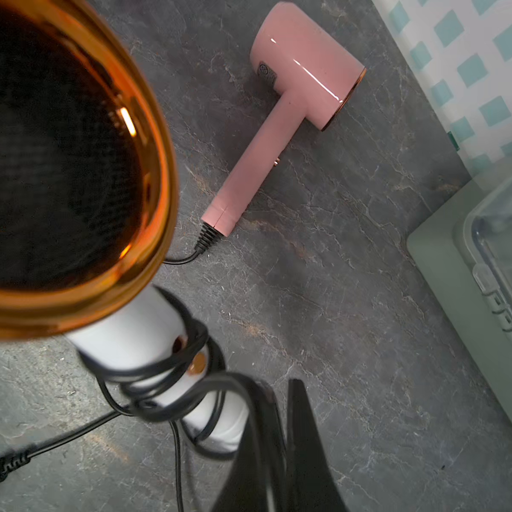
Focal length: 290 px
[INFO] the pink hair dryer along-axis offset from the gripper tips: 27.9 centimeters.
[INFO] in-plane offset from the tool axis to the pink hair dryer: Right: 2.5 centimeters, then up: 11.6 centimeters.
